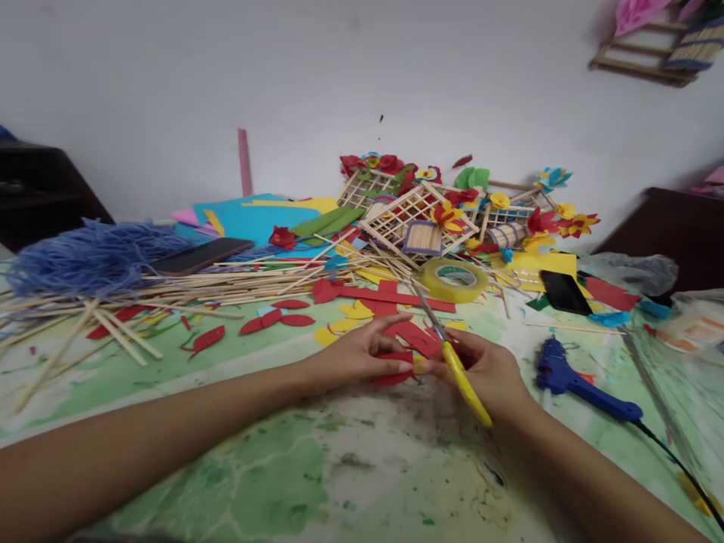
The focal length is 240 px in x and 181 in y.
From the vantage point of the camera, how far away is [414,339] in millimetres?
334

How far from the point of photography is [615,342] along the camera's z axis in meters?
0.338

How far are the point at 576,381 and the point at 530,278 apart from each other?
1.018ft

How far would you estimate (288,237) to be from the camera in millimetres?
497

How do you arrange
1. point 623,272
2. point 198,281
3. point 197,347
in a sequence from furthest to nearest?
point 623,272
point 198,281
point 197,347

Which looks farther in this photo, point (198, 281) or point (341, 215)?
point (341, 215)

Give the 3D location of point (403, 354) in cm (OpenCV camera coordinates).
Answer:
(4.7, 12.4, 26.2)

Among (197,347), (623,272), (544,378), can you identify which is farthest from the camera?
(623,272)

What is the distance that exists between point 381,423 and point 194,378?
0.211 meters

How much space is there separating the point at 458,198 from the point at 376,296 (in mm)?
393

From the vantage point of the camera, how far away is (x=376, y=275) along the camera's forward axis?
486mm

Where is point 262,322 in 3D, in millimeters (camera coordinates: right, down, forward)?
(-138, 96, 363)

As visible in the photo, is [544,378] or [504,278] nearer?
[544,378]

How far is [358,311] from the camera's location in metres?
0.388

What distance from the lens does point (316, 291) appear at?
41.8 centimetres

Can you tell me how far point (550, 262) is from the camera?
528mm

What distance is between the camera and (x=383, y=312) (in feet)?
1.273

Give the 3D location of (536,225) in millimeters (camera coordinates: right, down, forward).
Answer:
(416, -147, 509)

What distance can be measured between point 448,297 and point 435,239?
0.503 feet

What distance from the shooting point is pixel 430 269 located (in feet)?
1.463

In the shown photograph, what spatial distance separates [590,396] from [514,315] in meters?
0.176

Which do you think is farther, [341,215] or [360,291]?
[341,215]

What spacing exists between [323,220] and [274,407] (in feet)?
1.640
